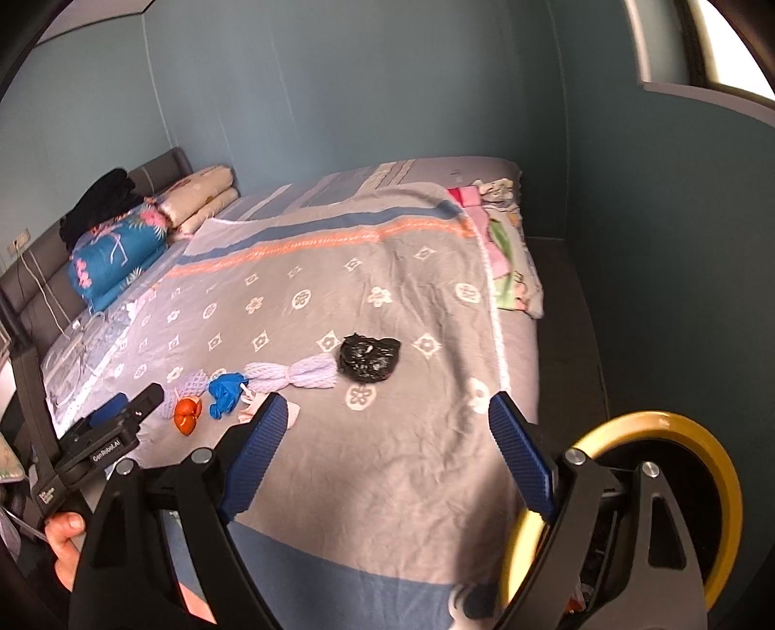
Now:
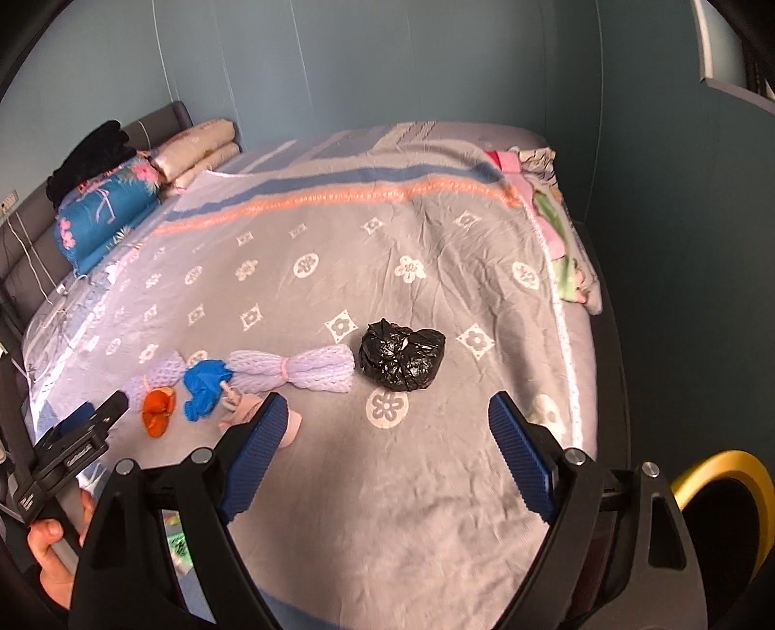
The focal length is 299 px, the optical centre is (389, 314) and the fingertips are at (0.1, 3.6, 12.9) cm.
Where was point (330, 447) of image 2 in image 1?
[320, 426]
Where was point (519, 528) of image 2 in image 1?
[454, 475]
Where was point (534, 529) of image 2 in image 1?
[467, 475]
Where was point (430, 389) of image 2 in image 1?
[390, 380]
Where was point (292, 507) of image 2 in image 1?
[292, 470]
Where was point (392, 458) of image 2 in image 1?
[363, 431]
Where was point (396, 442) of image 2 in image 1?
[367, 419]
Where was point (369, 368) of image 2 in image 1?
[346, 368]
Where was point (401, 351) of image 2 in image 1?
[367, 353]
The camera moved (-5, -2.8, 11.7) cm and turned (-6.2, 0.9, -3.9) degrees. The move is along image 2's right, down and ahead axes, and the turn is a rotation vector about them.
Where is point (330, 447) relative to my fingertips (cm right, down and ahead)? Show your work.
Same point in image 1: (320, 426)
Lens distortion: small
Corrected for the turn = (320, 426) rotated by (6.2, -0.9, 3.9) degrees = (311, 386)
Parallax in y = 386 − 447 = -61 px
Pixels from centre = 386 − 314 = 72 px
Depth = (focal length × move down − pixels from centre × move ahead) / parallax = (299 × (-2.8) − 72 × 11.7) / (-61) = (-837.2 − 842.4) / (-61) = -1679.6 / (-61) = 27.5 cm
Right of the camera ≈ -5.9 cm
Down from the camera ≈ 13.3 cm
From the fingertips = (right, down, depth) − fingertips = (-5.9, 13.3, 27.5) − (0.1, 3.6, 12.9) = (-6.0, 9.7, 14.6) cm
Would the fingertips close on that exact spot? no
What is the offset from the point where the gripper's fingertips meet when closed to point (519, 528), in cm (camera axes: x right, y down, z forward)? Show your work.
Same point in image 1: (454, 475)
Lens distortion: too large to triangulate
Depth by eye ≈ 17.6 cm
Right of the camera ≈ 10.4 cm
Down from the camera ≈ 17.2 cm
From the fingertips = (right, down, depth) − fingertips = (10.4, 17.2, 17.6) − (0.1, 3.6, 12.9) = (10.3, 13.6, 4.7) cm
Would the fingertips close on that exact spot? no
